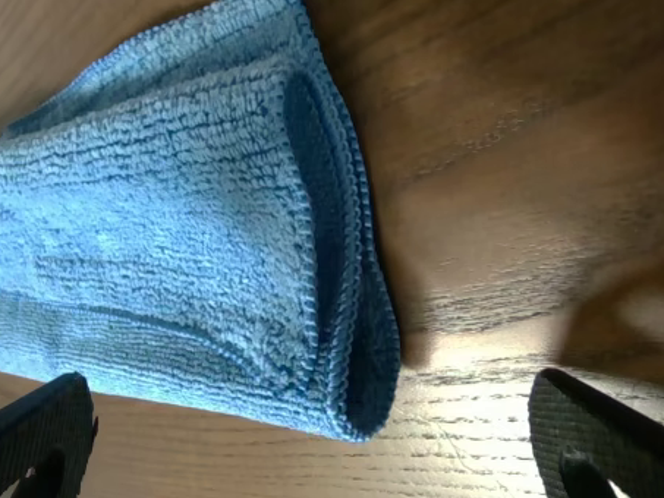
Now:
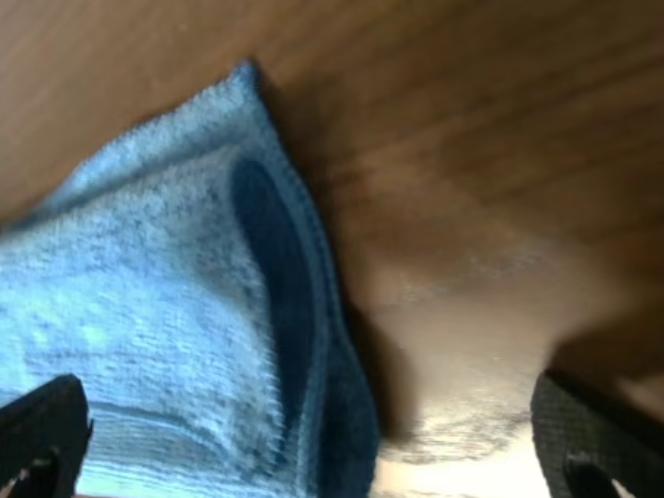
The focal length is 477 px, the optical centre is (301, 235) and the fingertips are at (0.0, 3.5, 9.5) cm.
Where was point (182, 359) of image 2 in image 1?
[206, 274]
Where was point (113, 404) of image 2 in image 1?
[129, 312]
